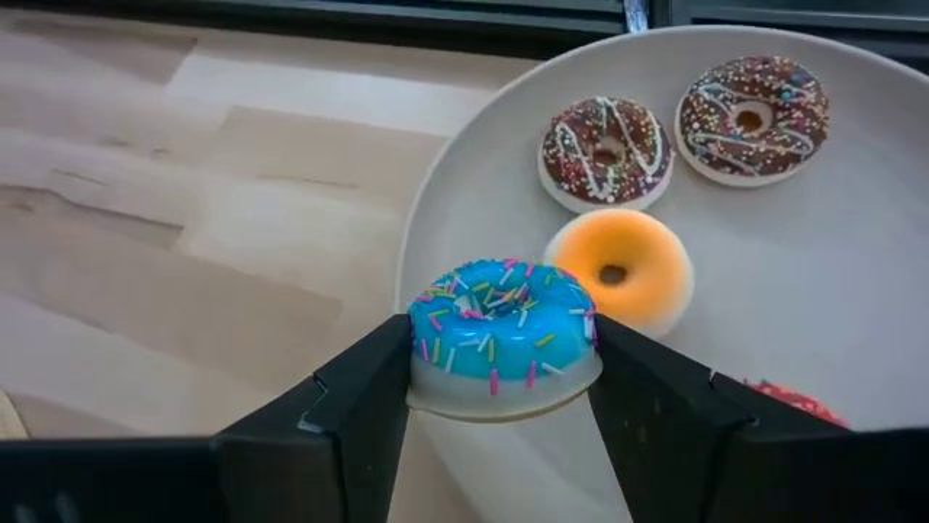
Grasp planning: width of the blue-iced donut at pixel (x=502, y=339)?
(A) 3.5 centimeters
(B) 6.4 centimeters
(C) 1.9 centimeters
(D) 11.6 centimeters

A

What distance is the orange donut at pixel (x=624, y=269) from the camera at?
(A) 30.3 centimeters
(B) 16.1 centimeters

B

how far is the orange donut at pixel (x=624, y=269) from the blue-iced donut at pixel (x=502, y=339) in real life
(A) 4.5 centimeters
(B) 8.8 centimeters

B

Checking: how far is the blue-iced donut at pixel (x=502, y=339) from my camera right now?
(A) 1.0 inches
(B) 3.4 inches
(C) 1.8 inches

B

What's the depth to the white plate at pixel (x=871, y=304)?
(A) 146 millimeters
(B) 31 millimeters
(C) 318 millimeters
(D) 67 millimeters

A

